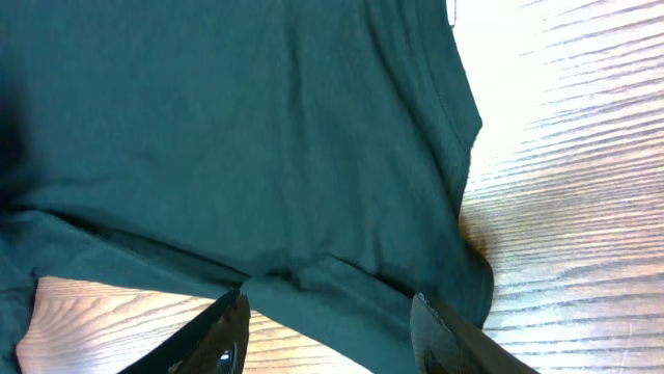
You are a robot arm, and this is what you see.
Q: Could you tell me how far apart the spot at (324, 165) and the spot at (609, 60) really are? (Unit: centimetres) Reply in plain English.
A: The spot at (324, 165) and the spot at (609, 60) are 18.3 cm apart.
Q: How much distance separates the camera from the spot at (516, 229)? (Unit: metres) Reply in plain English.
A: The z-distance from the camera to the spot at (516, 229) is 0.216 m.
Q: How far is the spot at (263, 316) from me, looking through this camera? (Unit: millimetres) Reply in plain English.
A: Measured from the camera, the spot at (263, 316) is 309 mm away.
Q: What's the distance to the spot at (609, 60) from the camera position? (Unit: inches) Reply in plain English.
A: Along the camera's viewing axis, the spot at (609, 60) is 7.3 in out.
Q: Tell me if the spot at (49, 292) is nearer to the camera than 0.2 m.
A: No.
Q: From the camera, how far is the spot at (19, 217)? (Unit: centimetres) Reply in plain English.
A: Along the camera's viewing axis, the spot at (19, 217) is 42.1 cm out.
